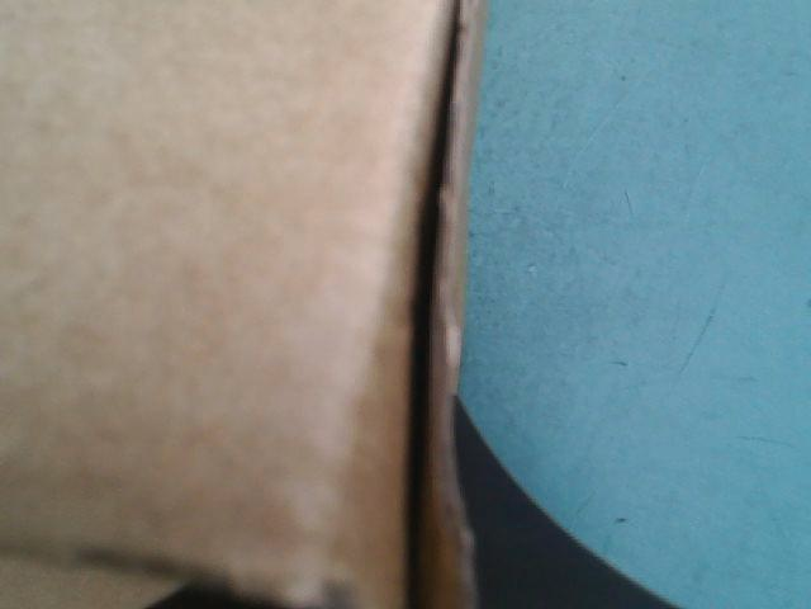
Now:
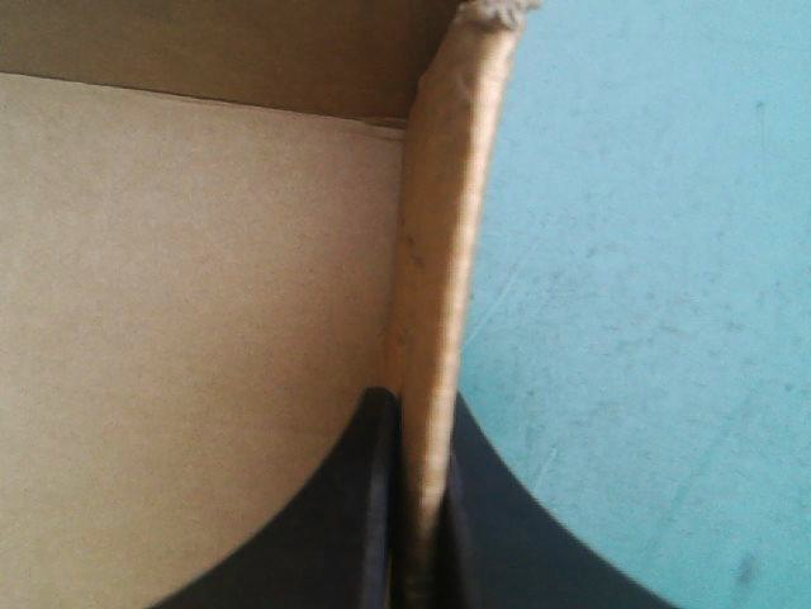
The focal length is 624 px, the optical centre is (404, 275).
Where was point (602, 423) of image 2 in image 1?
[724, 155]
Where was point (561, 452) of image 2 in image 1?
[697, 175]
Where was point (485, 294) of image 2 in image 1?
[631, 82]
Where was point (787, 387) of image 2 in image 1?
out of view
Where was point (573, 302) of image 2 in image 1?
[691, 82]
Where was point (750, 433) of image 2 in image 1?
out of view
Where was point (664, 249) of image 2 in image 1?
[749, 47]
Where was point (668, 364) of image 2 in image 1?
[765, 116]
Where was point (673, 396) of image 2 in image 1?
[773, 136]
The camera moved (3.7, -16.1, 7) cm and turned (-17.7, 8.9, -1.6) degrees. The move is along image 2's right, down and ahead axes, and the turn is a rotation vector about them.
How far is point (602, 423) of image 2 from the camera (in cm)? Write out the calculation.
In image 1: (724, 155)
Lens distortion: small
With the camera's turn undone = (724, 155) rotated by (17.7, -8.9, 1.6) degrees = (643, -40)
Parallax in y = -40 - 423 = -463 px
Pixels from centre = -40 - 275 = -315 px
Depth = (focal length × move down - pixels from centre × move ahead) / parallax = (624 × (-16.1) - (-315) × 7) / (-463) = (-10046.4 - (-2205)) / (-463) = -7841.4 / (-463) = 16.9 cm
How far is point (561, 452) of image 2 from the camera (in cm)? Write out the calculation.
In image 1: (697, 175)
Lens distortion: small
With the camera's turn undone = (697, 175) rotated by (17.7, -8.9, 1.6) degrees = (613, -19)
Parallax in y = -19 - 452 = -471 px
Pixels from centre = -19 - 275 = -294 px
Depth = (focal length × move down - pixels from centre × move ahead) / parallax = (624 × (-16.1) - (-294) × 7) / (-471) = (-10046.4 - (-2058)) / (-471) = -7988.4 / (-471) = 17.0 cm
